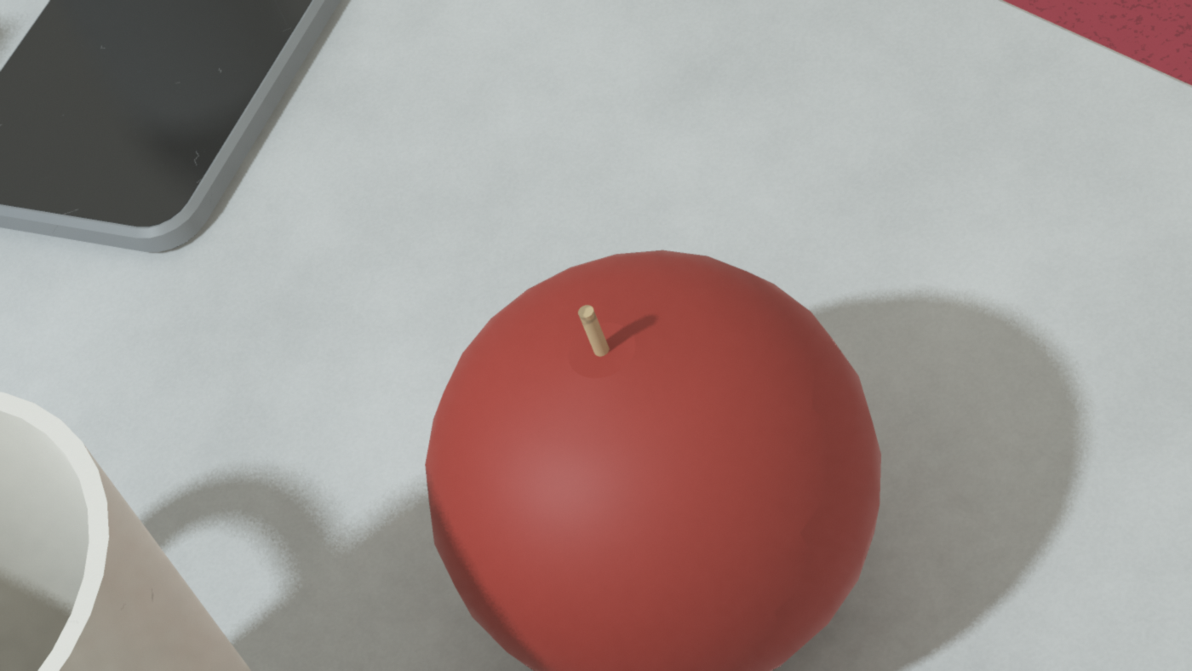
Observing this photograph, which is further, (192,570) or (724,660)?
(192,570)

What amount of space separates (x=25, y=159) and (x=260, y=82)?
59 millimetres

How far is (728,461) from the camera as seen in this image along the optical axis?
34.9cm

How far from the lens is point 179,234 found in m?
0.500

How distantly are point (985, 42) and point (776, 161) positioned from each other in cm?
5.3

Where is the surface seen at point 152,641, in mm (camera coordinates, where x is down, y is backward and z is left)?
(45, -323, 65)

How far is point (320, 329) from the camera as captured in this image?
478 mm

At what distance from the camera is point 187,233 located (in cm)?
50.2

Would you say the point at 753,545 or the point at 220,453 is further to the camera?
the point at 220,453

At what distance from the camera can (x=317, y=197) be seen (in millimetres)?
503

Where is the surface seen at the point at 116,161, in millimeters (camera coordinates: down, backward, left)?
(-40, -515, 112)

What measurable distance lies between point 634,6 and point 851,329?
11.4 cm

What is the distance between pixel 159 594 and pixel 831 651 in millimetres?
128

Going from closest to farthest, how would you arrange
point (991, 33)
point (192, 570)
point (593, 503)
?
point (593, 503) < point (192, 570) < point (991, 33)

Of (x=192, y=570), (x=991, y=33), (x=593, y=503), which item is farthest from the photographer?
(x=991, y=33)

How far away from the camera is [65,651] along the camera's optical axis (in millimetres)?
304

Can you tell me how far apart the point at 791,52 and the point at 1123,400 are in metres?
0.122

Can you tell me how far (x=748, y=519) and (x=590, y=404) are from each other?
3.1 cm

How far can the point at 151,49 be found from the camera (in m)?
0.537

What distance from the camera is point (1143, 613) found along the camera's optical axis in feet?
1.269

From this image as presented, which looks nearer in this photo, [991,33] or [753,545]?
[753,545]

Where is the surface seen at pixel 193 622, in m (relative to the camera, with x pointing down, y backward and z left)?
(0.044, -0.342, 0.062)

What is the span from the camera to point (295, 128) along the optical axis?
0.519 metres
